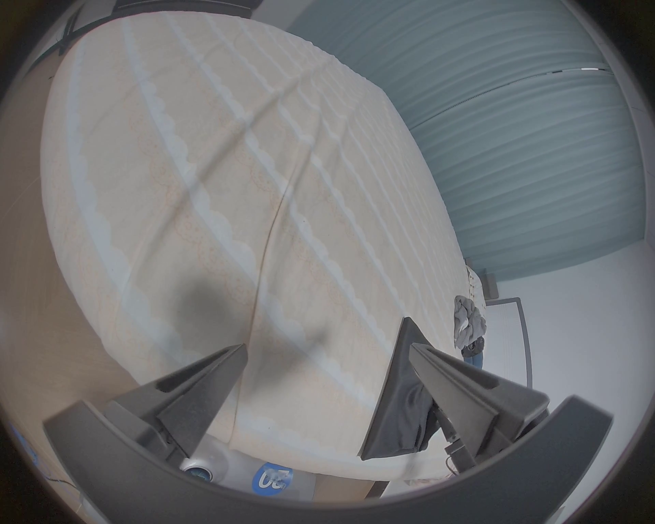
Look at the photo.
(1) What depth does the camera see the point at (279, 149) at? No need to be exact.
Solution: 7 inches, roughly.
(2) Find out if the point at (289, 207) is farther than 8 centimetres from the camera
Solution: yes
